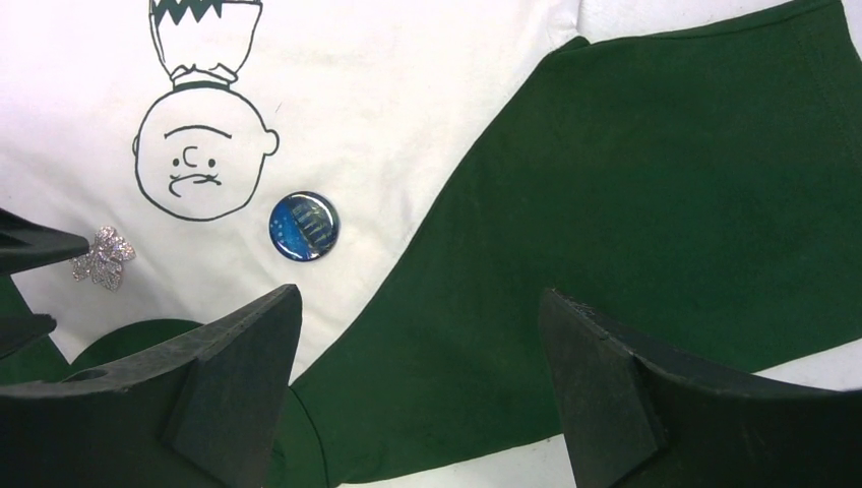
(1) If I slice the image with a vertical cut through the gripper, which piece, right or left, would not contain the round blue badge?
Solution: right
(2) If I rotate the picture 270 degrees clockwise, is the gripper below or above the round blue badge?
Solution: above
